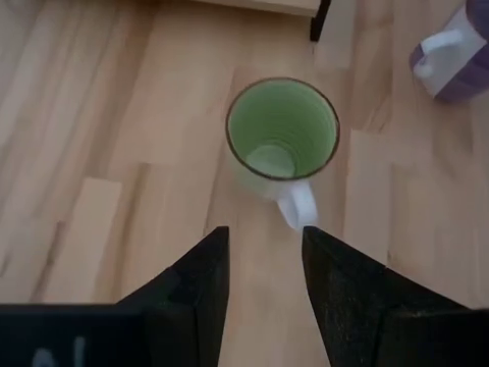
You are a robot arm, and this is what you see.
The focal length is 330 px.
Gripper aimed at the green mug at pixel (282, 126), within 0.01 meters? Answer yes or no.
No
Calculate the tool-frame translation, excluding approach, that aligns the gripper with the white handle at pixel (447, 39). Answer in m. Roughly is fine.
right 0.18 / up 0.08
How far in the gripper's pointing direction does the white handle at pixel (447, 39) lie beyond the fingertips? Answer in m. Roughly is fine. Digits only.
0.24
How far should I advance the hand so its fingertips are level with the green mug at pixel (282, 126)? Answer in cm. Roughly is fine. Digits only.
21
